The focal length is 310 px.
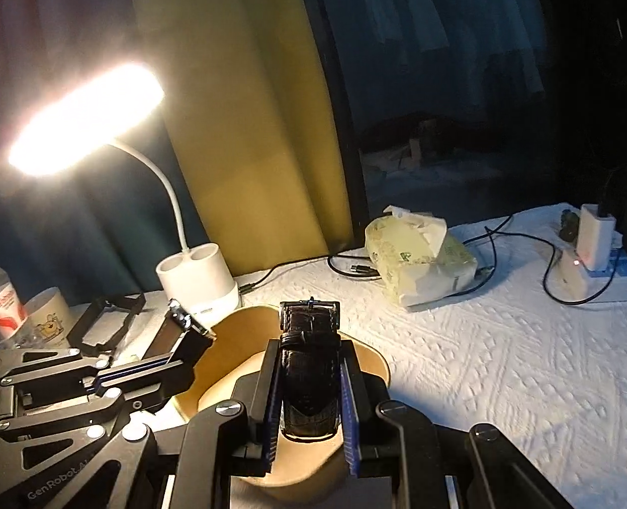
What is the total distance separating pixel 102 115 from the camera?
0.187 m

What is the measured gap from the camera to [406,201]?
1.521ft

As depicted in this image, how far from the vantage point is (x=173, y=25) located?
266mm

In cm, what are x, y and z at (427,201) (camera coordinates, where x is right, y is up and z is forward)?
(18.1, 8.5, 46.5)

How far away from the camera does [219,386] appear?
9.82 inches

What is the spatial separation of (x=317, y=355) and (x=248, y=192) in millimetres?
318

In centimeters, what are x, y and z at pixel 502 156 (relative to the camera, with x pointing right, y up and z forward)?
(33.3, 17.9, 45.4)

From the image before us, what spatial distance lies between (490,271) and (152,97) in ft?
1.228

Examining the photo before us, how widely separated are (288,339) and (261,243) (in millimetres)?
333

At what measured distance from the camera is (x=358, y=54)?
39.3 cm

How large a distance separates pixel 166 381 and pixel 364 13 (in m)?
0.540

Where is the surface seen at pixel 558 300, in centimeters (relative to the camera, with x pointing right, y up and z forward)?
(24.7, -4.2, 23.7)

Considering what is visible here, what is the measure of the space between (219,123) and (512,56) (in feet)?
1.895

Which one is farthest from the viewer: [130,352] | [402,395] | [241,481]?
[130,352]

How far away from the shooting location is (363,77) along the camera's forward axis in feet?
1.319

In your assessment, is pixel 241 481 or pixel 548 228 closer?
pixel 241 481

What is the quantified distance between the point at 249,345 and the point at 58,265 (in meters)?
0.465

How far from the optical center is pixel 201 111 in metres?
0.332

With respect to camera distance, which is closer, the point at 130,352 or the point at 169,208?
the point at 130,352

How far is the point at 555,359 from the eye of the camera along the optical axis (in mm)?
184

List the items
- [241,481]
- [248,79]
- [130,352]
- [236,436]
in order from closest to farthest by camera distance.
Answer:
1. [236,436]
2. [241,481]
3. [248,79]
4. [130,352]

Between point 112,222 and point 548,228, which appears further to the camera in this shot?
point 112,222

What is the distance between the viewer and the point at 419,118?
434 millimetres
